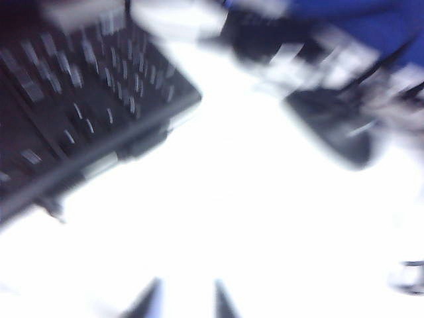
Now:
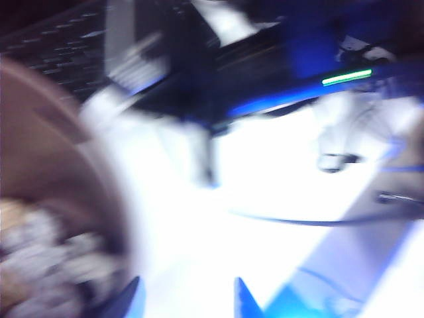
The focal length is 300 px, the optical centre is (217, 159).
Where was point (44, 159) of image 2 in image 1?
out of view
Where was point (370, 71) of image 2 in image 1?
moved
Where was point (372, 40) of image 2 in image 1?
moved
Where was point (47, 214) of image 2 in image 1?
out of view
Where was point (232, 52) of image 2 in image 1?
moved
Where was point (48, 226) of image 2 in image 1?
out of view
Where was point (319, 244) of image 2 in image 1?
out of view
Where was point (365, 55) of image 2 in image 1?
moved
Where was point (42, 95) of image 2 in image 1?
out of view
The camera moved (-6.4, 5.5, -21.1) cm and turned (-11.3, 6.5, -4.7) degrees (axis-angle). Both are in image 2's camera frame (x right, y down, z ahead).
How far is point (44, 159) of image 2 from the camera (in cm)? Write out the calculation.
Same point in image 1: out of view, so can't triangulate
Estimated depth ≈ 36.4 cm
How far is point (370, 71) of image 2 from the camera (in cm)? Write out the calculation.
Same point in image 1: it moved, so can't triangulate
Estimated depth ≈ 18.3 cm
